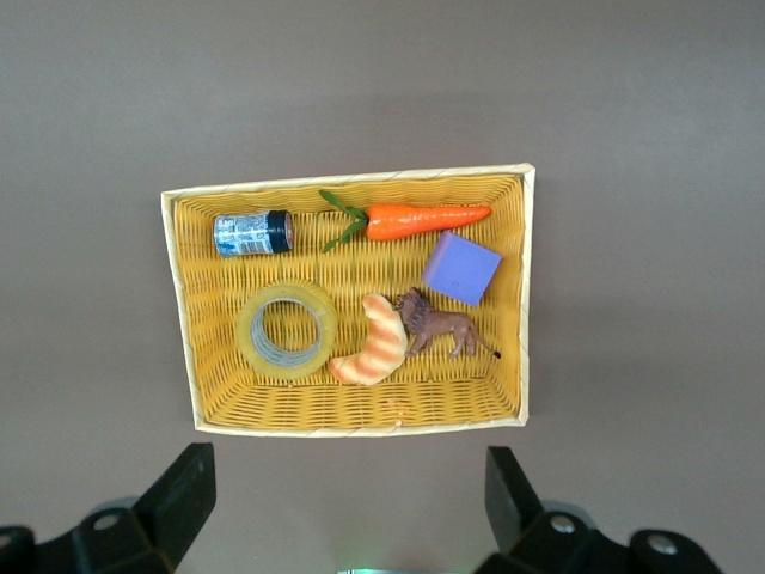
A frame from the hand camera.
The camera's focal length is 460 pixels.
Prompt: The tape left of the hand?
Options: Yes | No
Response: Yes

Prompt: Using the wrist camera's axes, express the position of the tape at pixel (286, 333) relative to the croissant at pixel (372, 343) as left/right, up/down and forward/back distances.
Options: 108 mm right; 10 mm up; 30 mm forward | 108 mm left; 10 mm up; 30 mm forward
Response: 108 mm left; 10 mm up; 30 mm forward

